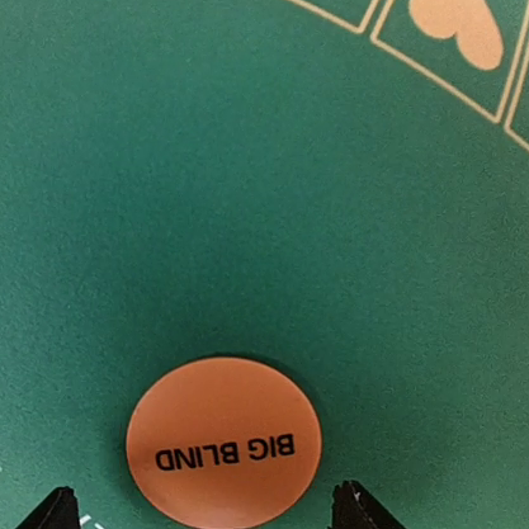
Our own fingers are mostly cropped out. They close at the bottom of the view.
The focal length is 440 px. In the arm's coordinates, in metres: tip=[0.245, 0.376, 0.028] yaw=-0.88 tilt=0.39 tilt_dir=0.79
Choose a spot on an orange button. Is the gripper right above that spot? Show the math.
Orange button: at (222, 442)
Spot straight below the gripper: (209, 488)
Offset right in the image ≈ 0.003 m
Offset up in the image ≈ 0.013 m
Image right, in the arm's axes = (cos(yaw), sin(yaw)) = (cos(-0.88), sin(-0.88)) = (0.637, -0.771)
Image up, in the arm's axes = (-sin(yaw), cos(yaw)) = (0.771, 0.637)
Move = offset right * image right + offset up * image up = 0.003 * (0.637, -0.771) + 0.013 * (0.771, 0.637) = (0.012, 0.006) m
New position = tip + move = (0.245, 0.376) + (0.012, 0.006) = (0.257, 0.382) m
Length of the move = sqrt(0.012^2 + 0.006^2) = 0.013 m
Lined up (within 0.02 m)? 0.013 < 0.02, so yes
